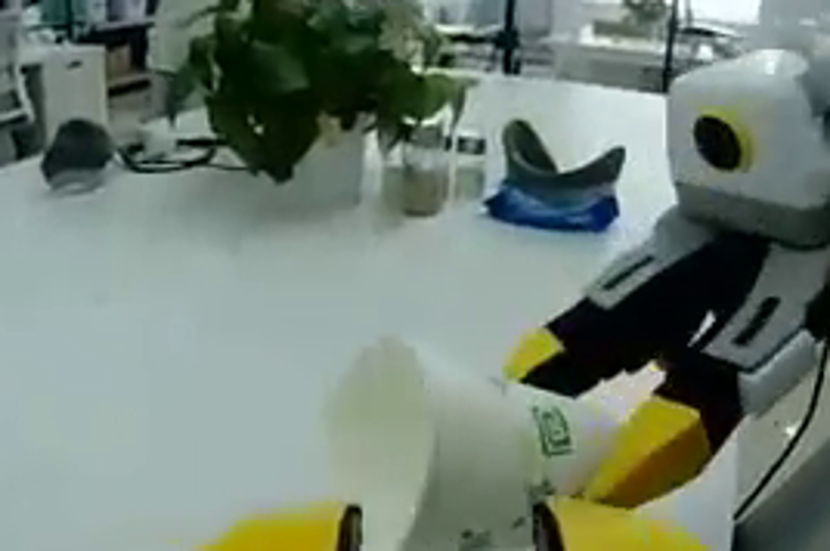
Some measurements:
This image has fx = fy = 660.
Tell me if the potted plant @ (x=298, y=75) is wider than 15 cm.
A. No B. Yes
B.
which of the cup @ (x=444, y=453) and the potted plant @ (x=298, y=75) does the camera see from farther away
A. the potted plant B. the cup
A.
